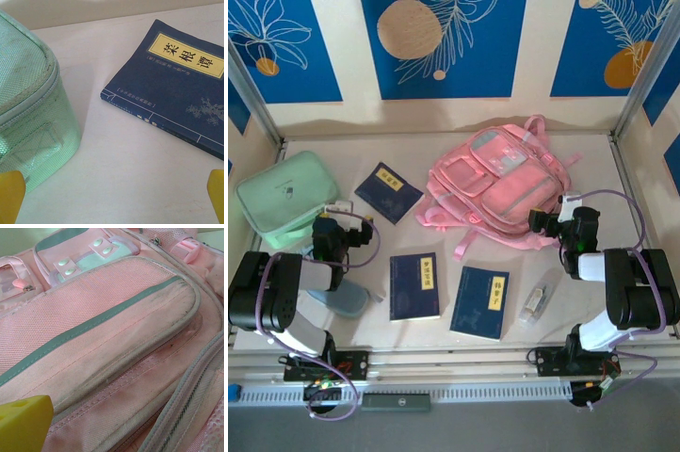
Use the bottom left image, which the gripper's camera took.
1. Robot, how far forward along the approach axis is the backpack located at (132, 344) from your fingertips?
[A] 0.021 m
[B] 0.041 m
[B] 0.041 m
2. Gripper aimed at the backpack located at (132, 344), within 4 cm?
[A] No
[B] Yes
[B] Yes
